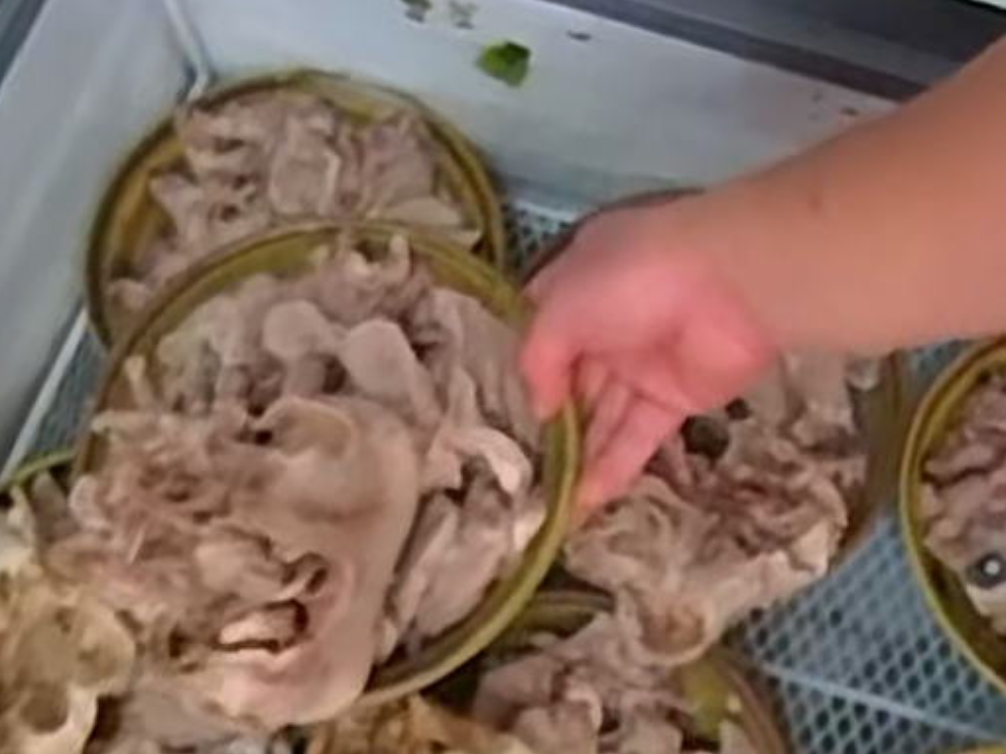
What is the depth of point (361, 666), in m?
0.510
